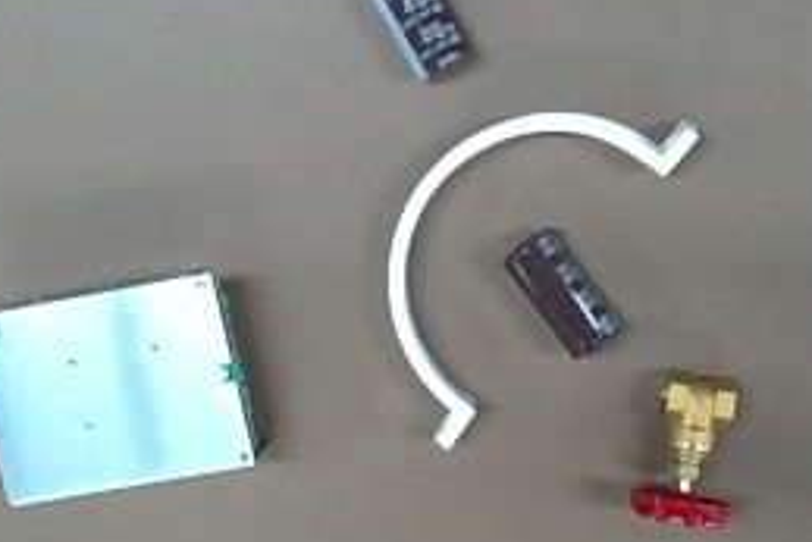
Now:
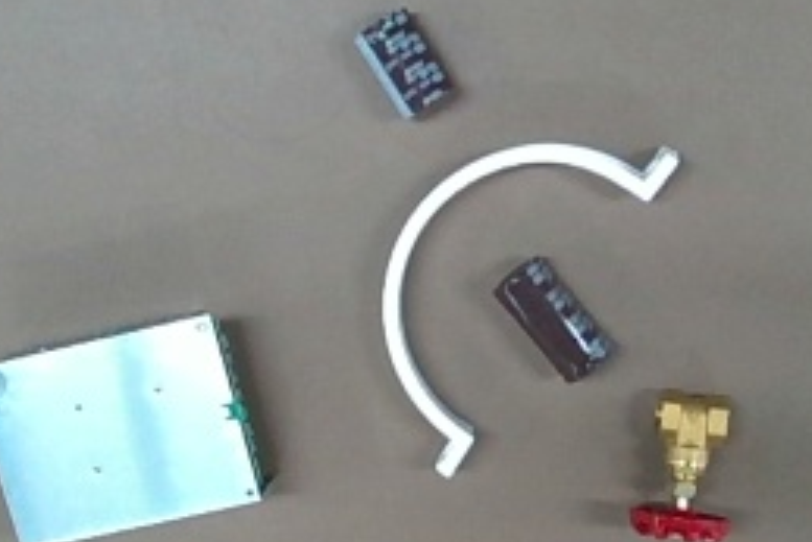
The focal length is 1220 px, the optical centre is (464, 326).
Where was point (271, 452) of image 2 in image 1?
[267, 416]
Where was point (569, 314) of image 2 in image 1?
[578, 289]
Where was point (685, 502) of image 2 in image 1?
[687, 485]
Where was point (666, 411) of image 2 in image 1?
[672, 392]
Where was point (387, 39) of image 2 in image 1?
out of view
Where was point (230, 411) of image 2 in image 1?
[227, 373]
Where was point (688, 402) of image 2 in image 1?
[695, 383]
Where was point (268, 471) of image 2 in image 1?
[263, 435]
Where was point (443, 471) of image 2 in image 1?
[442, 443]
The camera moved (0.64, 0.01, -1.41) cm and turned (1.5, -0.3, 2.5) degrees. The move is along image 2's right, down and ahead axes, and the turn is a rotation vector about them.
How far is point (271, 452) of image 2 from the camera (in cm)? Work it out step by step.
In image 1: (267, 416)
Lens distortion: small
Corrected for the turn = (267, 416) rotated by (-1.5, 0.3, -2.5) degrees = (278, 456)
Disparity in x = 278 − 271 = 7 px, too small to triangulate
Depth by eye ≈ 64.9 cm
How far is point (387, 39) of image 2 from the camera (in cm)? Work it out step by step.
In image 1: out of view, so can't triangulate
Depth by eye ≈ 58.5 cm
